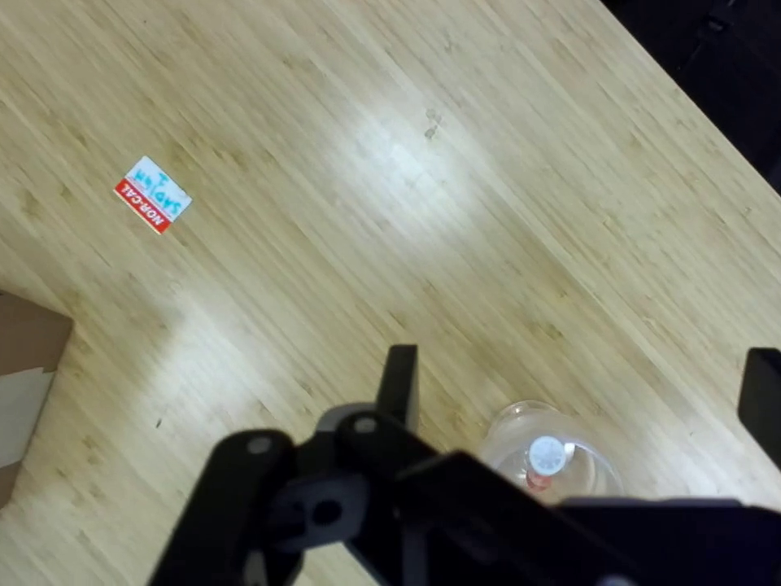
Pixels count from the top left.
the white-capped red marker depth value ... 11.6in
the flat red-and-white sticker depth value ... 18.0in
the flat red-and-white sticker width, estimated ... 2.0in
